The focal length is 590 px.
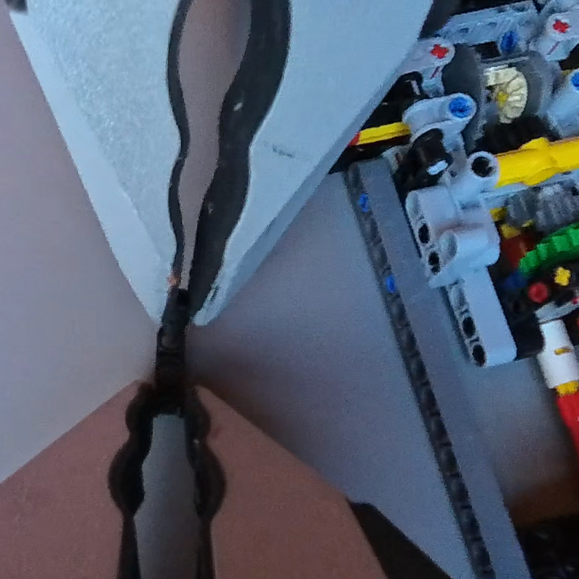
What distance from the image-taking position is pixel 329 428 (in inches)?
6.11

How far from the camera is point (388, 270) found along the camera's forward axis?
0.557 ft

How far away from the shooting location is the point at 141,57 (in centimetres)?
9.6

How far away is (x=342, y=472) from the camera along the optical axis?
151 millimetres

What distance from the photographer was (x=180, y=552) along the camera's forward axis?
13.3 cm

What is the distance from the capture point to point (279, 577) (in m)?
0.075

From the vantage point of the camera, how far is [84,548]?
75 millimetres
